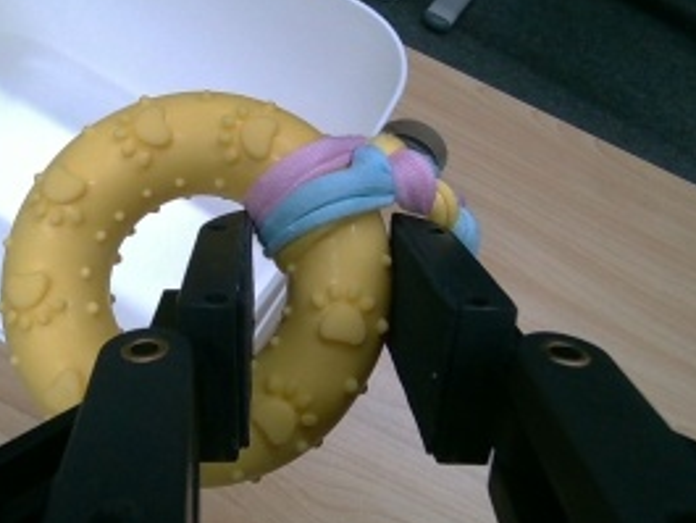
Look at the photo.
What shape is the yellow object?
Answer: A round ring, like a donut
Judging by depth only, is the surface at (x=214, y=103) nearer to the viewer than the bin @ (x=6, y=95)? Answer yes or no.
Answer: Yes.
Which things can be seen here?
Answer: A yellow ring toy with a pink, blue and yellow rope, a black gripper, a white container, a wooden tabletop and a dark floor.
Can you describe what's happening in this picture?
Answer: A black robotic gripper has its jaws around one side of a yellow ring-shaped toy with paw prints and a braided pastel rope, above a wooden surface with a white container.
